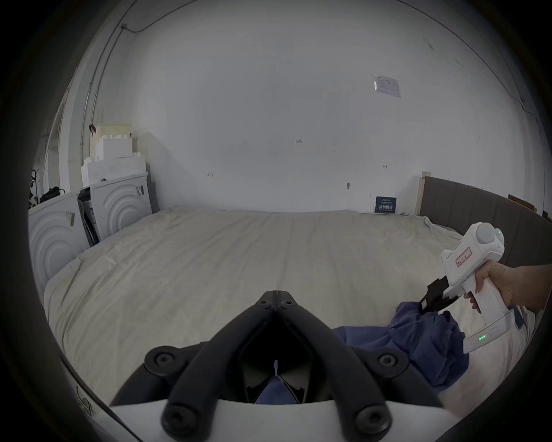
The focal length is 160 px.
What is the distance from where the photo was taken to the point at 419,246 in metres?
0.503

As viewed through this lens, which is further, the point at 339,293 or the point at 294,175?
the point at 294,175

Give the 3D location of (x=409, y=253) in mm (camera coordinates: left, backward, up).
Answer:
(-505, -477, -122)

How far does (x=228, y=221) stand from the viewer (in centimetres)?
86.3

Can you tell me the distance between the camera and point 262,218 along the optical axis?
2.983 feet

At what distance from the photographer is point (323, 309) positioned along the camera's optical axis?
0.315 meters

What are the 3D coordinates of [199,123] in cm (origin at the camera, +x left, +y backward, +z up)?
(57.8, -98.8, 73.8)

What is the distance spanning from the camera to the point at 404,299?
0.970 ft

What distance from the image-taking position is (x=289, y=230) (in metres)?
0.737

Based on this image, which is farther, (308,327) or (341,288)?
(341,288)

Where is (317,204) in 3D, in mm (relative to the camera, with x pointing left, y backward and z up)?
(-280, -1082, 117)

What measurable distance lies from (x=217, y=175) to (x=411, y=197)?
1.469 metres

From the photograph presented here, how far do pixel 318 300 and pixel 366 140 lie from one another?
1.037m

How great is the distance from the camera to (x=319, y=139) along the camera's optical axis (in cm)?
94.3

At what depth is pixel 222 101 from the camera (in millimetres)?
917

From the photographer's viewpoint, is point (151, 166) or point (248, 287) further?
point (151, 166)

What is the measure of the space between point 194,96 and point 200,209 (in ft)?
2.976

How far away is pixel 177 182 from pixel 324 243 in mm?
1220

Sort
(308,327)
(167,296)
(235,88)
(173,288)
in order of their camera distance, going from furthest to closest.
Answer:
(235,88)
(173,288)
(167,296)
(308,327)

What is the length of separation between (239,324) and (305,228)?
0.699 m

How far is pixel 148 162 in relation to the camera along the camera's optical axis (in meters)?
1.143

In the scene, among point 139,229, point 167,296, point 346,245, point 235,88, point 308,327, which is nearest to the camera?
point 308,327

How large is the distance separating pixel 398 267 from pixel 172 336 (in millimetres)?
633
